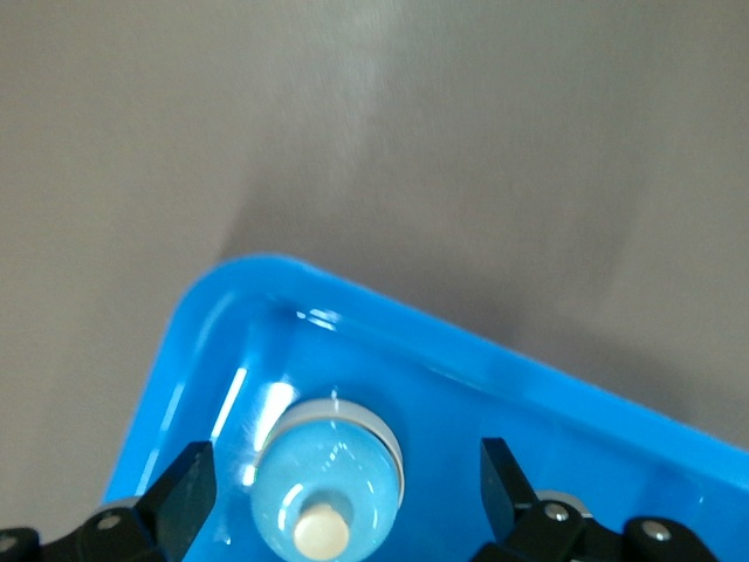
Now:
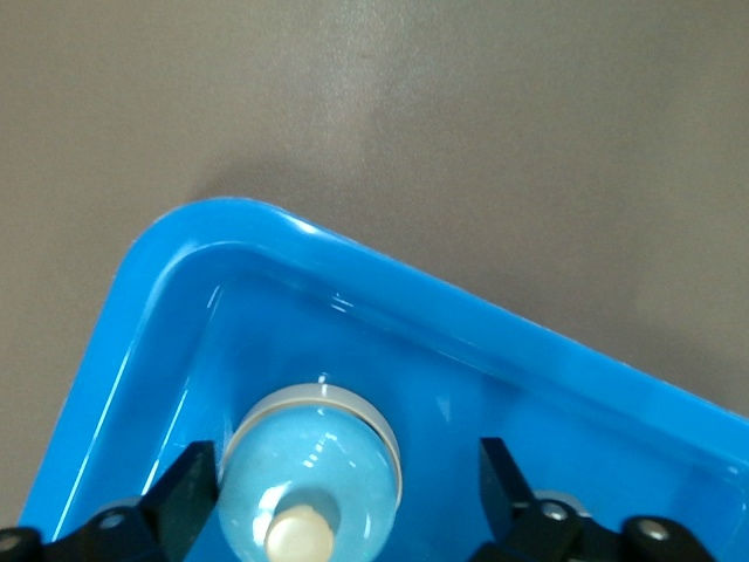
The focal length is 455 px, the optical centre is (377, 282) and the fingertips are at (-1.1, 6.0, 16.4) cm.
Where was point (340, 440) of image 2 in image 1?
[350, 448]
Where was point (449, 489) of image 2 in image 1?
[446, 484]
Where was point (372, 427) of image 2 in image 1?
[377, 436]
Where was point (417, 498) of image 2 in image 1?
[417, 491]
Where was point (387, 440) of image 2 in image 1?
[390, 446]
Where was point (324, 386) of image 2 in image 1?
[336, 403]
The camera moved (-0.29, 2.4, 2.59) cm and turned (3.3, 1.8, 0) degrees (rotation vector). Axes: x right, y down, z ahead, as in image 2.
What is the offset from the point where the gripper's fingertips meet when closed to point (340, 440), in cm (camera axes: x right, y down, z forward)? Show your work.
In image 1: (350, 448)
Lens distortion: small
Corrected for the turn = (350, 448) rotated by (-3.3, -1.8, 0) degrees = (335, 479)
Shift in y = 479 - 440 = 39 px
Pixels from centre = 479 - 282 = 197 px
Depth = (focal length × move down - pixels from centre × move ahead) / shift = (455 × 2.4 - 197 × 2.59) / 39 = (1092 - 510.23) / 39 = 581.77 / 39 = 14.9 cm
Right of the camera = (x - centre x) × depth / focal length = (340 - 377) × 14.9 / 455 = -1.2 cm
Down from the camera = (y - centre y) × depth / focal length = (440 - 282) × 14.9 / 455 = 5.2 cm
Offset = (right, down, depth) - fingertips = (-1.2, 5.2, 14.9) - (-1.1, 6.0, 16.4) = (-0.1, -0.8, -1.5) cm
Would closing now pinch that exact spot? yes
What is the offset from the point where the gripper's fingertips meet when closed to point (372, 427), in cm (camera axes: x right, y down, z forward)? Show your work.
In image 1: (377, 436)
Lens distortion: small
Corrected for the turn = (377, 436) rotated by (-3.3, -1.8, 0) degrees = (363, 466)
Shift in y = 466 - 427 = 39 px
Pixels from centre = 466 - 282 = 184 px
Depth = (focal length × move down - pixels from centre × move ahead) / shift = (455 × 2.4 - 184 × 2.59) / 39 = (1092 - 476.56) / 39 = 615.44 / 39 = 15.8 cm
Right of the camera = (x - centre x) × depth / focal length = (372 - 377) × 15.8 / 455 = -0.2 cm
Down from the camera = (y - centre y) × depth / focal length = (427 - 282) × 15.8 / 455 = 5.0 cm
Offset = (right, down, depth) - fingertips = (-0.2, 5.0, 15.8) - (-1.1, 6.0, 16.4) = (0.9, -1.0, -0.6) cm
Would closing now pinch that exact spot? maybe
